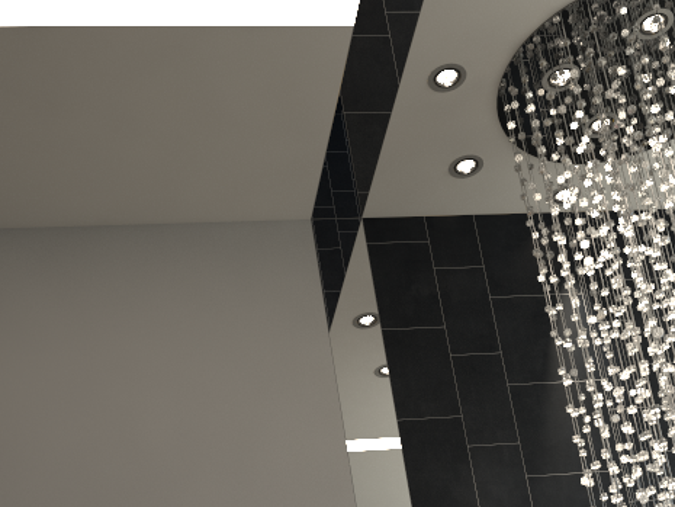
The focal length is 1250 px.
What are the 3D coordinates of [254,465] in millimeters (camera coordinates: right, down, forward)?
(-431, 1066, 6541)

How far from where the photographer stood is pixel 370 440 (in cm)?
673

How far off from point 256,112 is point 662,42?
1.94m

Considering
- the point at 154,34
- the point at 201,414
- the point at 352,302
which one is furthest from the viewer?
the point at 352,302

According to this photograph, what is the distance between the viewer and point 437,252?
295 inches

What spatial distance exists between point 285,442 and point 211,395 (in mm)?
469

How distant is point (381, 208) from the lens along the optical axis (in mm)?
7504

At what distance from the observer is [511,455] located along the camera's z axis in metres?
6.82

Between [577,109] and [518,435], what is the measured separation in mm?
1682

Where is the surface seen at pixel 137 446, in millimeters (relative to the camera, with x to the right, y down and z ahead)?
(-1039, 961, 6496)

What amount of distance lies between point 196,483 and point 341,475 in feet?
2.52

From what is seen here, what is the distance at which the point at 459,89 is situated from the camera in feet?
22.3

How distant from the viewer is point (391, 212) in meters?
7.55

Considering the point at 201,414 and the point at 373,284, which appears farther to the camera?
the point at 373,284

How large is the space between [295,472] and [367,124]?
1.80m

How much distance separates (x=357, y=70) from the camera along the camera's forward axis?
6584mm

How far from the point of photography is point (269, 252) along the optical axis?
7314mm

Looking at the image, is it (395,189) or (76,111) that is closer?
(76,111)

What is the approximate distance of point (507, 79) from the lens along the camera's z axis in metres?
6.79

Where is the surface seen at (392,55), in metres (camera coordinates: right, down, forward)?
(0.26, -0.89, 6.54)

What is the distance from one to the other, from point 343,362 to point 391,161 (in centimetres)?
108

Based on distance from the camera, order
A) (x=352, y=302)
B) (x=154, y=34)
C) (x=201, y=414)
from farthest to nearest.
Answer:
(x=352, y=302)
(x=201, y=414)
(x=154, y=34)
